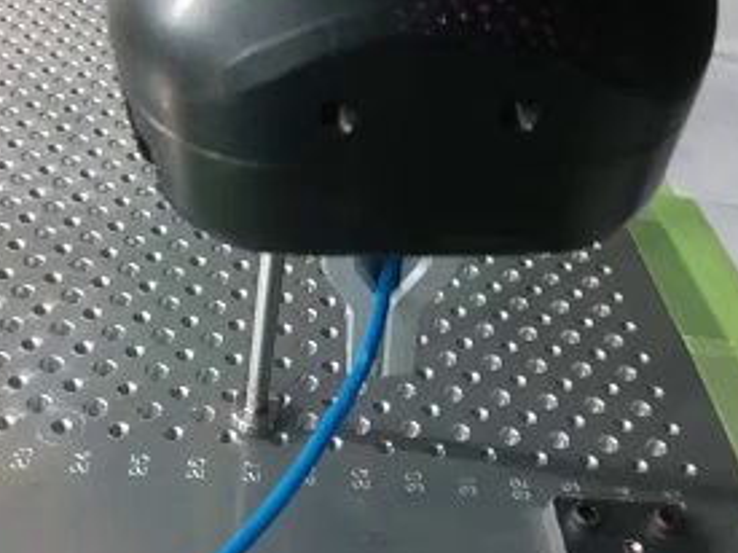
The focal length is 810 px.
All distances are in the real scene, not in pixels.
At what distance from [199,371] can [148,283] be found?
5.7 centimetres

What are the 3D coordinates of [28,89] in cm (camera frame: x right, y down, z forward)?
(-19.2, -10.5, 45.7)

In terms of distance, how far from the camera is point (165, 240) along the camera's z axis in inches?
14.84

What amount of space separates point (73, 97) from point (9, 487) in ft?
0.858

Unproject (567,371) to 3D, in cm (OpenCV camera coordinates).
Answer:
(8.6, 4.1, 35.6)

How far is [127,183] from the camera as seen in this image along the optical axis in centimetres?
40.6

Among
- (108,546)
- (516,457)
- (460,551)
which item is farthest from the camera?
(516,457)

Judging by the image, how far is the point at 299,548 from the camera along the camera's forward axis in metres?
0.268

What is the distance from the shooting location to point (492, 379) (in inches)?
13.58

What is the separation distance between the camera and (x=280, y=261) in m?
0.254

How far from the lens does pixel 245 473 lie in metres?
0.287

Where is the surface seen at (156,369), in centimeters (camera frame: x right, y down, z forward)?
(-8.4, 3.7, 31.9)

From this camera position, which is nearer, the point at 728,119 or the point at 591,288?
the point at 591,288

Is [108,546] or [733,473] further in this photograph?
[733,473]

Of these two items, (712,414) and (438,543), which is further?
(712,414)

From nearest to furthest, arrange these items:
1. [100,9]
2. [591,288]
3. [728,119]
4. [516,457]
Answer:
[516,457]
[591,288]
[100,9]
[728,119]

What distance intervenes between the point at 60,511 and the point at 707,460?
24.7 cm

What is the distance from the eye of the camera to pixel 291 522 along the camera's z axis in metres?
0.275

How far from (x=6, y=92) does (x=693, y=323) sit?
381 mm

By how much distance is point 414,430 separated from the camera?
1.047 feet

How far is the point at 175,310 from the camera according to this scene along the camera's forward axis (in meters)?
0.343

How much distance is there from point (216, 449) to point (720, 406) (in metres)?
0.215

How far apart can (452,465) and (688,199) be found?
0.259m
